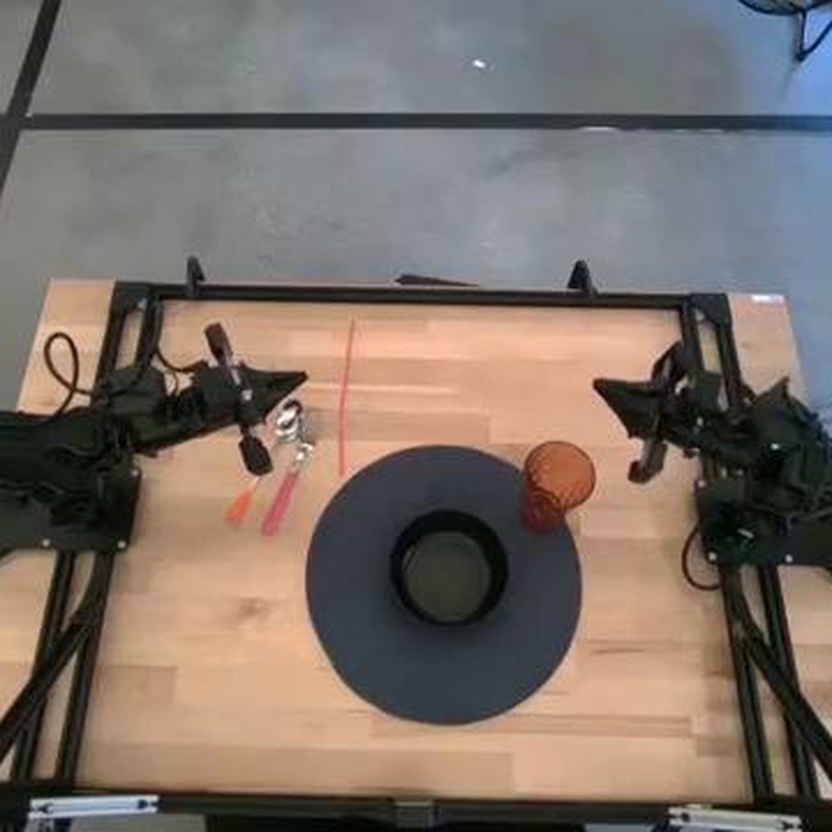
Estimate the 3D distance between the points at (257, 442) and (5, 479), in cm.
29.8
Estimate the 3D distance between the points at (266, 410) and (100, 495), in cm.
24.7
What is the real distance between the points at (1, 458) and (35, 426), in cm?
9.6
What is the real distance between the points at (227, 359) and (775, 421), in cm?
62.0
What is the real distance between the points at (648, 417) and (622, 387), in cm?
5.2
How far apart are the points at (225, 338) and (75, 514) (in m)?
0.312
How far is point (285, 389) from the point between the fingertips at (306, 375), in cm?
3.2
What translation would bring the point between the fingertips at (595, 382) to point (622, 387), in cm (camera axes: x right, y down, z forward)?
3.1, 0.6, -0.9
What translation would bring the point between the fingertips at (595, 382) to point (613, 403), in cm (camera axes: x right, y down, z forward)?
2.2, 2.5, -0.2
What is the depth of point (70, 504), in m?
0.919
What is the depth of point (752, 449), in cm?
81.8
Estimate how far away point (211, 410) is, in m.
0.799
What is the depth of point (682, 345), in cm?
89.6
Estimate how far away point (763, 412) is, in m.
0.782
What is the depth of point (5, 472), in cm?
85.6
